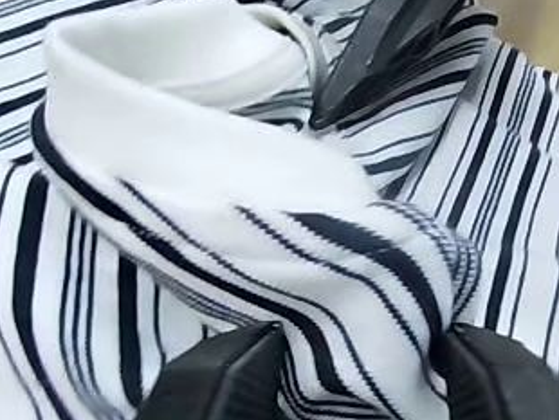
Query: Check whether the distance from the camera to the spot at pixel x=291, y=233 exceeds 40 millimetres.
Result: Yes.
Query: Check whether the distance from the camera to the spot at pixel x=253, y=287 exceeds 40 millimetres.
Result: Yes.
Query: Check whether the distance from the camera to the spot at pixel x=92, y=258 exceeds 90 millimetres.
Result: Yes.
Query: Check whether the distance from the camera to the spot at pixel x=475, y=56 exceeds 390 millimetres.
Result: No.
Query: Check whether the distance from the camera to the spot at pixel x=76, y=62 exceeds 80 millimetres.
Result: Yes.
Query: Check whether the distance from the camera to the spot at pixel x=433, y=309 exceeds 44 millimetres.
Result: Yes.
